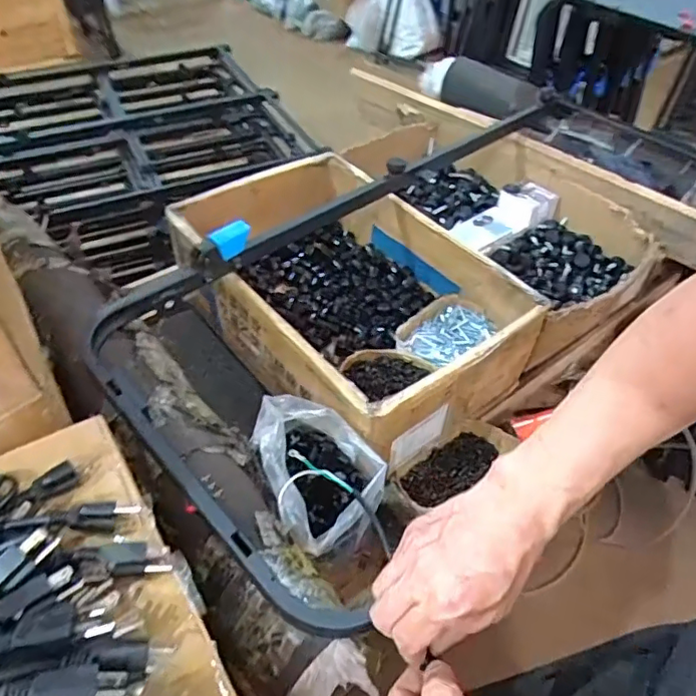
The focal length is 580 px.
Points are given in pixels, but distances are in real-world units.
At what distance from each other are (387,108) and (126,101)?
4.406 ft

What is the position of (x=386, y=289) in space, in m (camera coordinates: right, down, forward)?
(0.068, -0.104, 1.036)

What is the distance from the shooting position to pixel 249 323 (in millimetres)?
839

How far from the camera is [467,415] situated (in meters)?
0.842

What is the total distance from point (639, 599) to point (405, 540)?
3.981 feet

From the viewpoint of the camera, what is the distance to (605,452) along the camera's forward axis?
1.358 ft

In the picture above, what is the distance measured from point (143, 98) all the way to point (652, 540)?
7.852 ft

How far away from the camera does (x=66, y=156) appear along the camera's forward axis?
6.874ft

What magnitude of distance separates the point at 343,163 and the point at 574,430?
0.794 meters

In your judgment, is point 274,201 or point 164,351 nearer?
point 164,351

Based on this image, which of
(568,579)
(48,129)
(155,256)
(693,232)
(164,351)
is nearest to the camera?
(164,351)

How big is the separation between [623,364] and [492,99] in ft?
3.713

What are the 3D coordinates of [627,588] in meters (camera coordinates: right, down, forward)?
(0.657, 0.565, 1.375)

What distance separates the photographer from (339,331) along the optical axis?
3.283ft

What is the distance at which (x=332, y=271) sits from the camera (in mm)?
1089

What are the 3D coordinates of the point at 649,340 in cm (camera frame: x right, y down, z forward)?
(21.4, -0.5, 41.6)

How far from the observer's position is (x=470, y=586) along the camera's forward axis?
39.8cm

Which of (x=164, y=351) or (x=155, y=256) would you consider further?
(x=155, y=256)

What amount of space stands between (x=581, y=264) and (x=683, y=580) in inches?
33.16

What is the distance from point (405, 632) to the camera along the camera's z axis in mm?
415

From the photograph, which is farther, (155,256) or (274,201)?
(155,256)

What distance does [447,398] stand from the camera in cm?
78.1

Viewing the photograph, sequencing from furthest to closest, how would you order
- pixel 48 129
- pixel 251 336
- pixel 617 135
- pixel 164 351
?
pixel 48 129 > pixel 617 135 > pixel 251 336 > pixel 164 351
